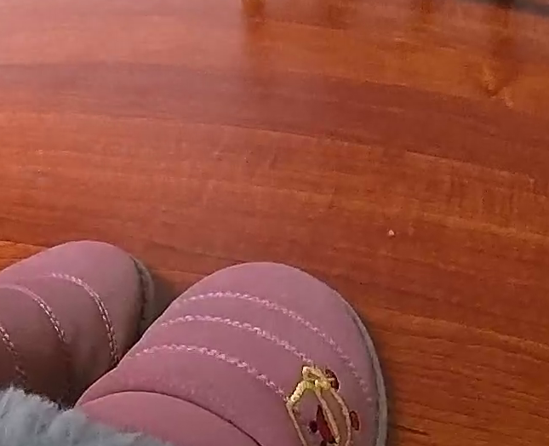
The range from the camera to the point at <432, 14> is 433mm.
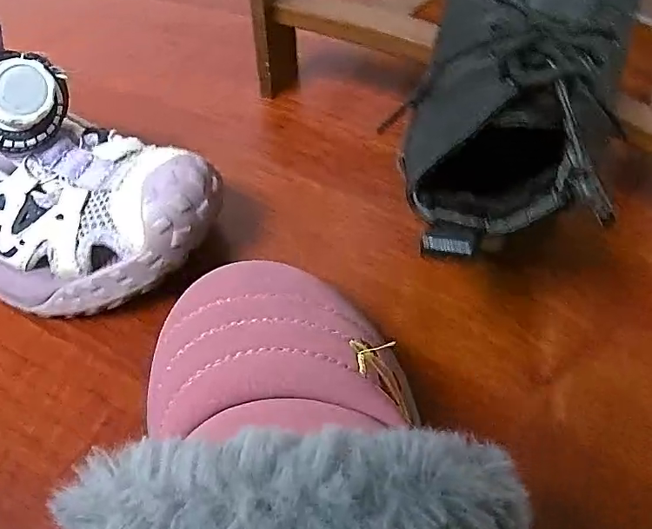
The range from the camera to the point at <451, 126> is 211mm.
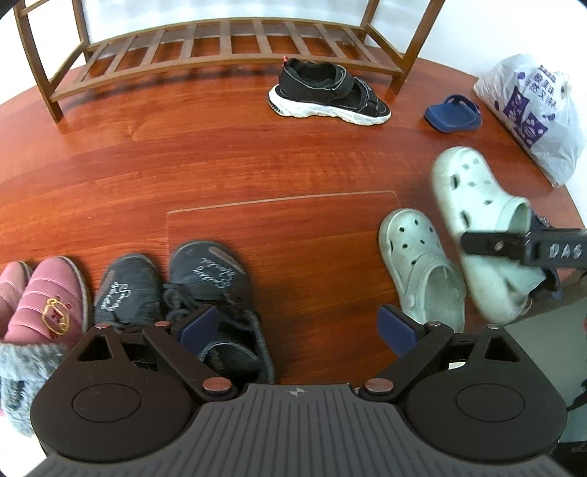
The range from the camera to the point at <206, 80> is 405mm.
